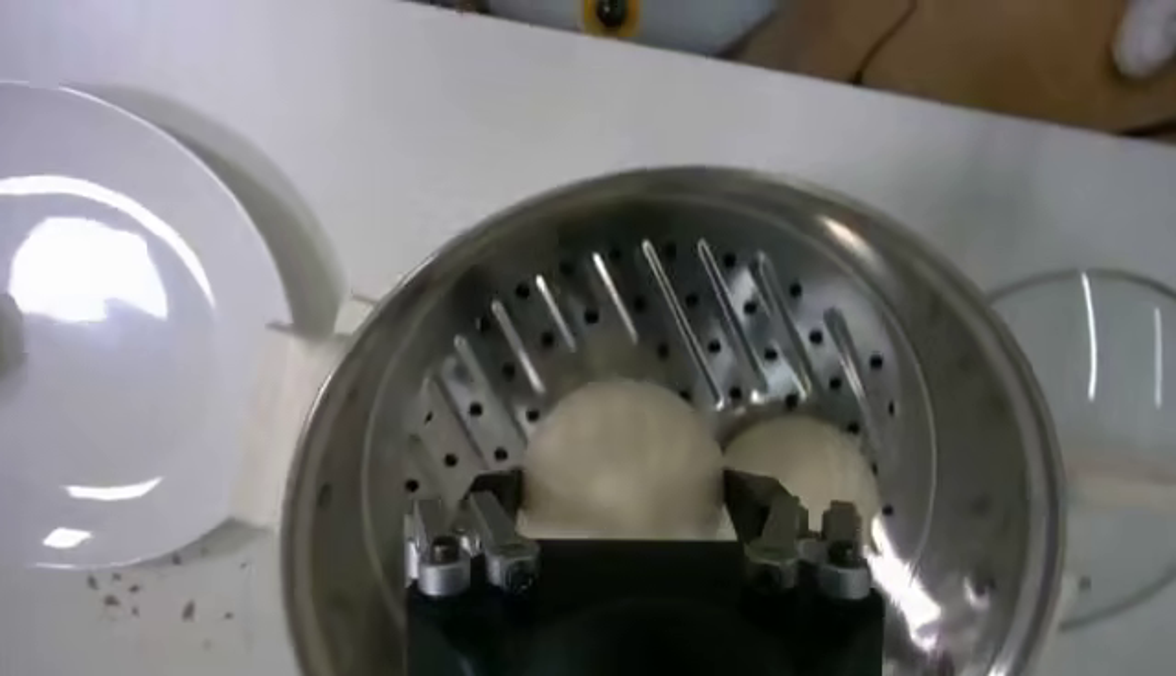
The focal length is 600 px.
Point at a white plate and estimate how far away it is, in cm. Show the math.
Position in the image: (140, 281)
Opposite edges: (145, 122), (145, 557)
Span in the image = 557 − 122 = 435 px
True span ≈ 29.9 cm
Distance from the camera = focal length × true span ÷ span in the image = 600 × 29.9 ÷ 435 = 41.2 cm
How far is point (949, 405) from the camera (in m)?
0.276
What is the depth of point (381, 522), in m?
0.286
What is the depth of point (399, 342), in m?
0.257
